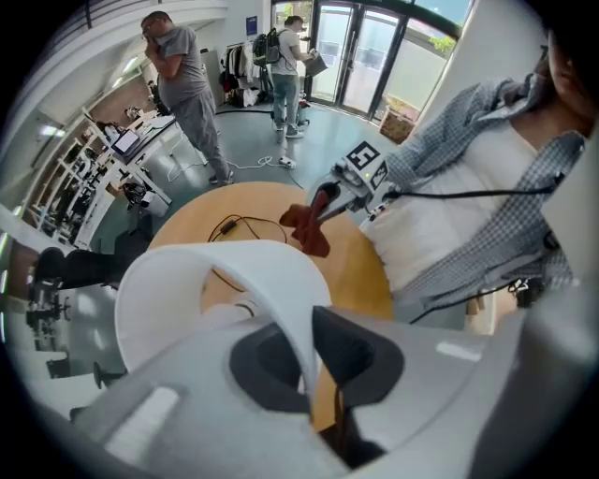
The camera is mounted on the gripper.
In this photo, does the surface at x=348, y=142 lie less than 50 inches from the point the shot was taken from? No.
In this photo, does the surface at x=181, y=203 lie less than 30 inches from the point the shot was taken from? No.
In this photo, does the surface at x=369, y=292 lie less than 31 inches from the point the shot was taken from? Yes.
